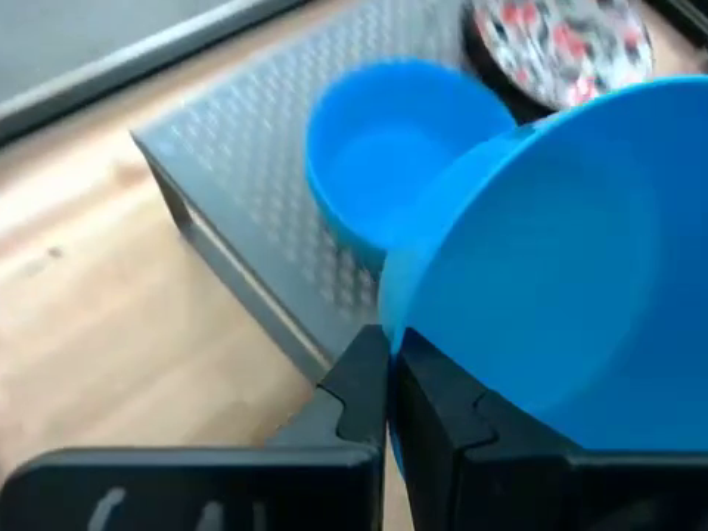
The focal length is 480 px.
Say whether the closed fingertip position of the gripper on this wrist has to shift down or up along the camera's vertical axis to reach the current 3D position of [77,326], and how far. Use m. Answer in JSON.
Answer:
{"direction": "down", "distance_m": 0.029}

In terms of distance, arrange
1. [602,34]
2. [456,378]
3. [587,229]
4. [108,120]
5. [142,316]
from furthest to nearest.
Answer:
[108,120]
[142,316]
[602,34]
[587,229]
[456,378]

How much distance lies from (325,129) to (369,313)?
4.15 inches

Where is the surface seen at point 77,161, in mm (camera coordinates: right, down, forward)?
(-247, -93, 422)

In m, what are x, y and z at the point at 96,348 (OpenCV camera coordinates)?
(-0.204, 0.066, 0.374)

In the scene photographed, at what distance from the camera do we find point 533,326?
0.151 metres

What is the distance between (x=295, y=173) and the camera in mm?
298

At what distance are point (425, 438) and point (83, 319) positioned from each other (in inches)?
15.01

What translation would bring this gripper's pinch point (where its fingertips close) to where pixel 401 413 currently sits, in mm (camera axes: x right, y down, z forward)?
(0, 7, -21)

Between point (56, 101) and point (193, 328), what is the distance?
0.809 feet

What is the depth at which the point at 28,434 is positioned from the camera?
0.346m

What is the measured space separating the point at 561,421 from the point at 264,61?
0.937 feet

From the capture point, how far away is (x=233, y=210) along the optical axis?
11.14 inches

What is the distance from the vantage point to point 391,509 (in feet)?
1.199

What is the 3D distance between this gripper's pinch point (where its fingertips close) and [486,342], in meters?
0.049

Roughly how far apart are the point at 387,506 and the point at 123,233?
312 millimetres

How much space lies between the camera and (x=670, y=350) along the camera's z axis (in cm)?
14.8

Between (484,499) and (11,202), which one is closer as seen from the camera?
(484,499)

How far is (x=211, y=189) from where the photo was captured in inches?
11.24

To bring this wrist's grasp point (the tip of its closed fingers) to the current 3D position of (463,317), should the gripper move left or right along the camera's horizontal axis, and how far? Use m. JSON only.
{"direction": "right", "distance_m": 0.023}

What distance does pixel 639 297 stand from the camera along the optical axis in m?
0.153

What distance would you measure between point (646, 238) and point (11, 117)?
0.488 metres

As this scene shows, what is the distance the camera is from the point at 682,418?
0.140 m

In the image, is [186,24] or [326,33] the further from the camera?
[186,24]

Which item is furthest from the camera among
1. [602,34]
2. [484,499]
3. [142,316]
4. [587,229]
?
[142,316]

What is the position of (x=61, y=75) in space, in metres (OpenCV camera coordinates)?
(-0.276, -0.179, 0.445)

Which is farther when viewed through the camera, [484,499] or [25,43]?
[25,43]
